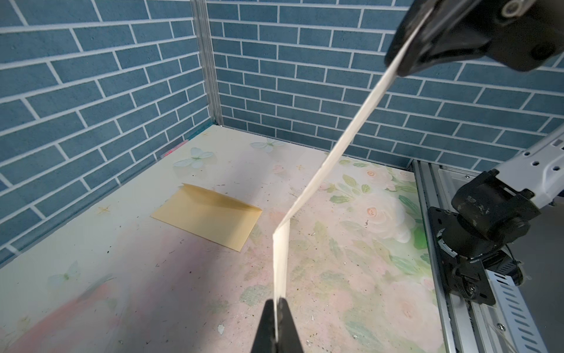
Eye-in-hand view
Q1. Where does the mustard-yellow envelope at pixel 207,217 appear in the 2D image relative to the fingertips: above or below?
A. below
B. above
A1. B

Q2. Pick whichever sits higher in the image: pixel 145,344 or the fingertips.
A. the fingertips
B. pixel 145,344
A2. A

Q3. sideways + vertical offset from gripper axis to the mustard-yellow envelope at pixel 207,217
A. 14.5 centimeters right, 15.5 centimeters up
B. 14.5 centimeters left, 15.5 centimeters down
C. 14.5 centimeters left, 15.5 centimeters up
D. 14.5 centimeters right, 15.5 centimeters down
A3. B

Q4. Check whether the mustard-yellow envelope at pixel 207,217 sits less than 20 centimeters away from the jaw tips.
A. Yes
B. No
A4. B

